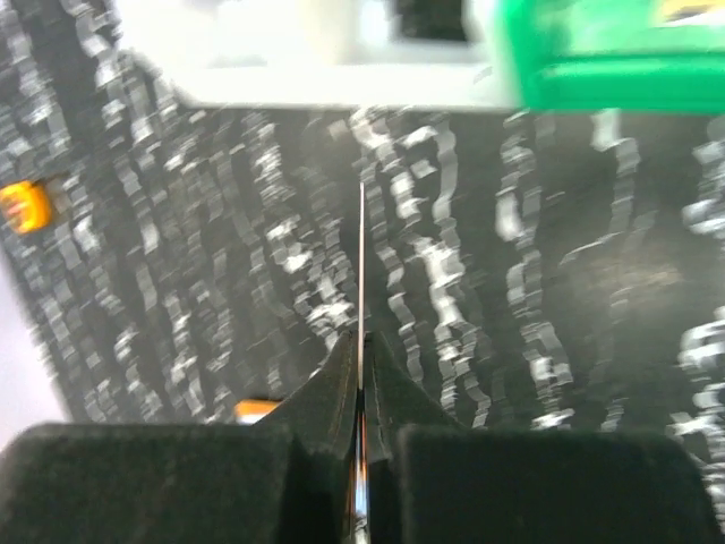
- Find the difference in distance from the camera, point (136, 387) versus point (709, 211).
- It's 38.4 centimeters deeper.
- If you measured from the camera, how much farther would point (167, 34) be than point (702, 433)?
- Estimated 4.9 centimeters.
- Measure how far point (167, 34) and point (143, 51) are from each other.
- I'd say 2.0 centimeters.
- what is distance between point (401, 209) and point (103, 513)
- Somewhere around 31.6 centimeters.
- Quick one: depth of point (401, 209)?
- I'd say 33.8 centimeters.
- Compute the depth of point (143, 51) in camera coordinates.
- Depth: 32.1 centimeters.
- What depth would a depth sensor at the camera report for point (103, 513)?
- Roughly 3.0 centimeters.
